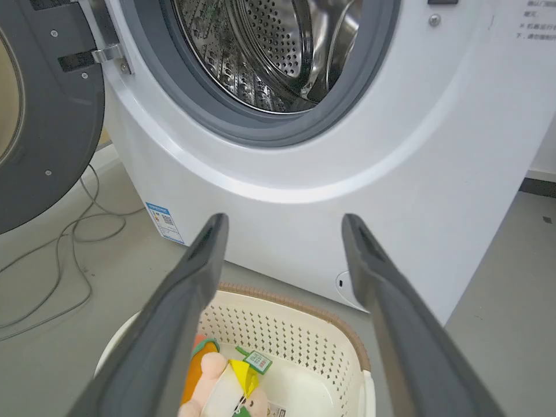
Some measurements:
(1) Is the grey gasket at 257,130 farther from the camera than the perforated steel drum at 270,52?
a. Yes b. No
Solution: b
(2) Is the point at 545,88 farther from the camera than the point at 553,251?
a. Yes b. No
Solution: b
(3) Is the point at 454,80 farther from the camera than the point at 10,299?
a. Yes b. No
Solution: b
(4) Is the point at 39,303 farther from the camera than the point at 24,197?
a. Yes b. No
Solution: a
